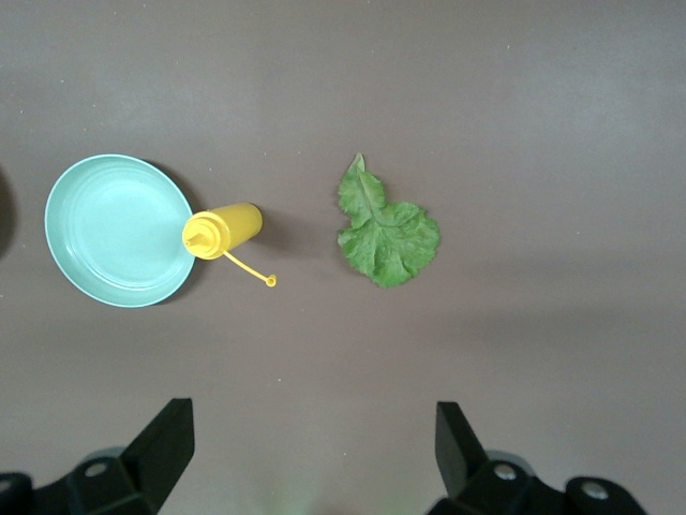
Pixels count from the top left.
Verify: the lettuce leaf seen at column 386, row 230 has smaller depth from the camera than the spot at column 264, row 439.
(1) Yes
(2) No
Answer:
(1)
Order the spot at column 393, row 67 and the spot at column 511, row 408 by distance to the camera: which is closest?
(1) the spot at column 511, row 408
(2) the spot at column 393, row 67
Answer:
(2)
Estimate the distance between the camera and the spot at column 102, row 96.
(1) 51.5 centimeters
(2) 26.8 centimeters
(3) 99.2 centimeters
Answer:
(1)
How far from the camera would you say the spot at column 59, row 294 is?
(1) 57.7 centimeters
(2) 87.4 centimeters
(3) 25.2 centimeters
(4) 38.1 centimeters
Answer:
(1)
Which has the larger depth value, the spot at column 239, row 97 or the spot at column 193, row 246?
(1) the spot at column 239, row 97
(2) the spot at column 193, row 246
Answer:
(1)
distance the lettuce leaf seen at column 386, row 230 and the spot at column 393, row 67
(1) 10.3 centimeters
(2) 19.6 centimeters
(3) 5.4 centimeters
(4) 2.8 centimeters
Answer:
(2)
